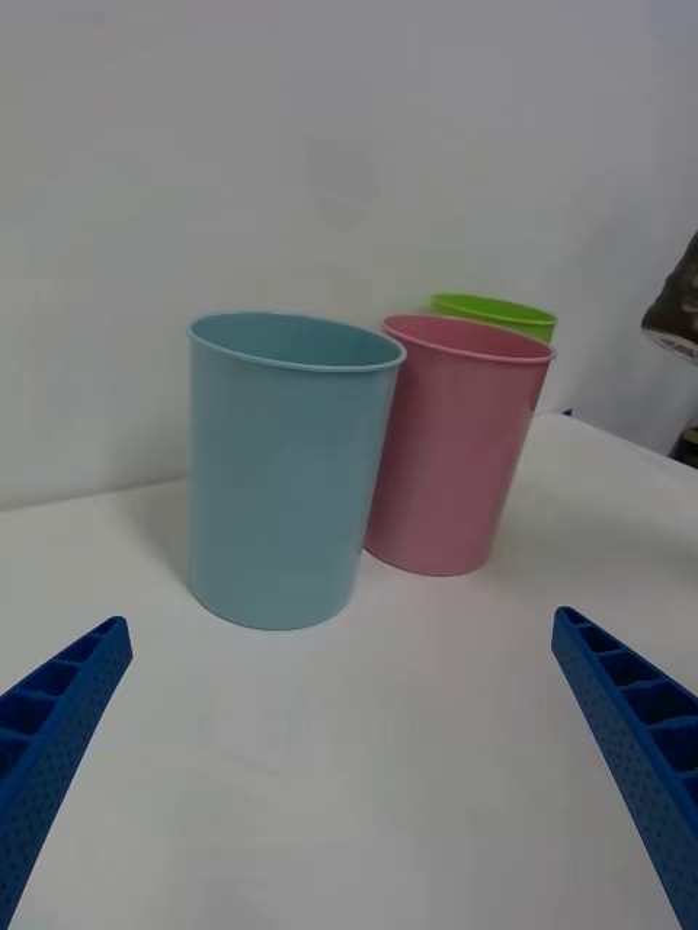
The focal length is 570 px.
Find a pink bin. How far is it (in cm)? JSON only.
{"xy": [461, 414], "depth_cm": 45.9}
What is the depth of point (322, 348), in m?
0.497
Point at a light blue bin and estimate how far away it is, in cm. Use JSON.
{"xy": [284, 443], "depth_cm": 36.4}
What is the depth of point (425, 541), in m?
0.509
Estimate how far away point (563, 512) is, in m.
0.665
